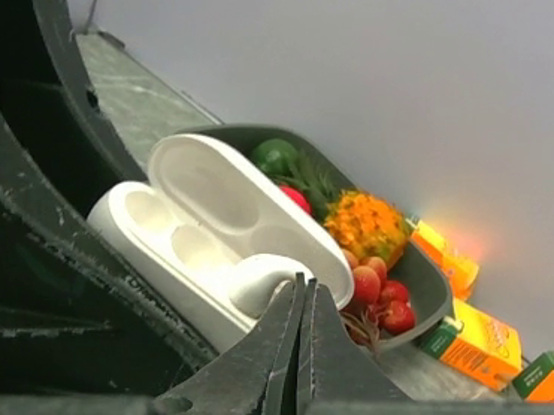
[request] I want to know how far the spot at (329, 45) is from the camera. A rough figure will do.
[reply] 0.79 m
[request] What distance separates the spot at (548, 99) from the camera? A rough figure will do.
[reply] 0.67 m
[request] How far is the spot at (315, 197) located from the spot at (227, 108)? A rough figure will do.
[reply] 0.26 m
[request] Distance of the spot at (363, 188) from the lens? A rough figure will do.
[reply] 0.84 m
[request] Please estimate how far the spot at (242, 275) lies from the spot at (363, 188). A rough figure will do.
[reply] 0.71 m
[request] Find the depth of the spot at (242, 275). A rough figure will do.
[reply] 0.15 m
